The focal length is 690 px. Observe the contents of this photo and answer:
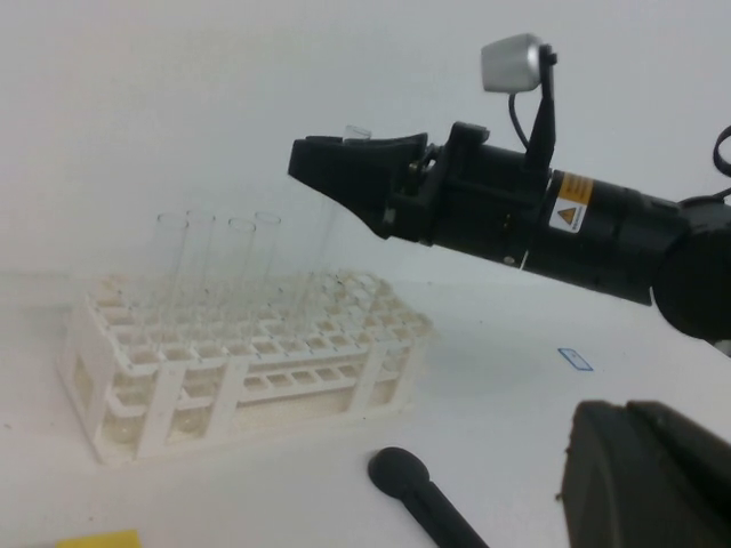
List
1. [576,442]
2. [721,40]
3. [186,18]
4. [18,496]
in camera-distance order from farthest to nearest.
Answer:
[721,40], [186,18], [18,496], [576,442]

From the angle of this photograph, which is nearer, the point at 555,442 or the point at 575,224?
the point at 575,224

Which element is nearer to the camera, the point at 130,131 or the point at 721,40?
the point at 130,131

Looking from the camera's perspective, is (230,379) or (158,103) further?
(158,103)

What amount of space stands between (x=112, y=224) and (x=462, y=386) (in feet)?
1.091

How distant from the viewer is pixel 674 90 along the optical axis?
818 mm

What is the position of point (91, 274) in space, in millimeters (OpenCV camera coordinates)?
(-229, -7, 599)

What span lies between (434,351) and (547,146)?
1.078ft

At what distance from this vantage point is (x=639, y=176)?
86.4cm

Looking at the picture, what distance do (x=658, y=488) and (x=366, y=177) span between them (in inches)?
12.85

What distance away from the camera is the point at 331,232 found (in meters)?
0.694

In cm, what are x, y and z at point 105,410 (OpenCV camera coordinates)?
(-14.5, 7.3, 40.1)

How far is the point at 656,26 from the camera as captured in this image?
2.479 feet

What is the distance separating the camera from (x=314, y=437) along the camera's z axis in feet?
1.605

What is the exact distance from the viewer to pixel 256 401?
1.502 feet

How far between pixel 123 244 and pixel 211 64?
0.171 m

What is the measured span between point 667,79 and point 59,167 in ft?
2.161

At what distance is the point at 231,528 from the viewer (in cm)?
39.1

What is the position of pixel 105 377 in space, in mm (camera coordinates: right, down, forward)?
(-145, 54, 400)

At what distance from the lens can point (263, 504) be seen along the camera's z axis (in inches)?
16.35

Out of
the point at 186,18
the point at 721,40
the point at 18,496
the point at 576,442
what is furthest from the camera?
the point at 721,40

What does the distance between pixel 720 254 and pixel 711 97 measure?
1.967 feet

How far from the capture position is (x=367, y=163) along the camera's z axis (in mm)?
395
